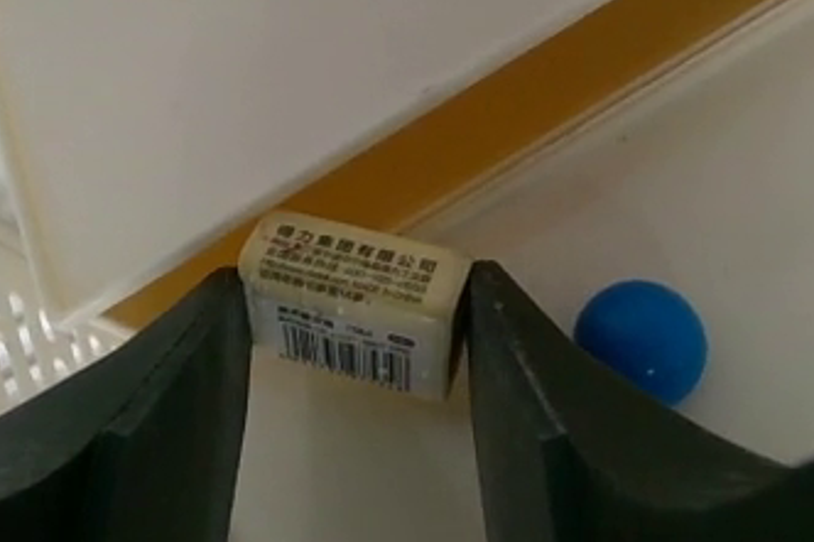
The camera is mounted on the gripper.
Input: If a hook dragged the blue knob horizontally until it lined up with the picture's centre, would it move right or left?
Output: left
Input: If the blue knob were slid straight up to the top edge of the photo, would it still be in the left half?
Output: no
